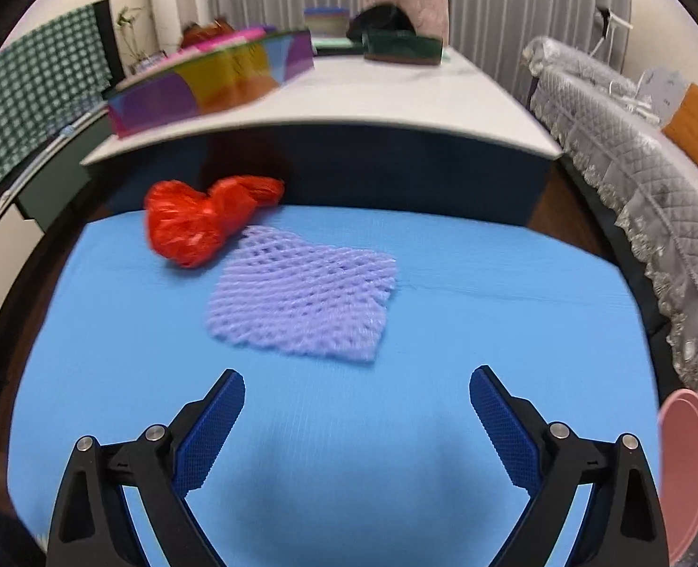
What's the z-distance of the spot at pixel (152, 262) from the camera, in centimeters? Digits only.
25.5
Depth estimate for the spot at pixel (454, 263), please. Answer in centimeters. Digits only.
22.4
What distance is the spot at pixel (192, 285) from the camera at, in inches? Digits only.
9.2
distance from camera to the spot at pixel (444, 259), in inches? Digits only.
8.9
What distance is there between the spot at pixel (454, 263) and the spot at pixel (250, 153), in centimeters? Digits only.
20.6
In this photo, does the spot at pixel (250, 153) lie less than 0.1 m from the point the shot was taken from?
no
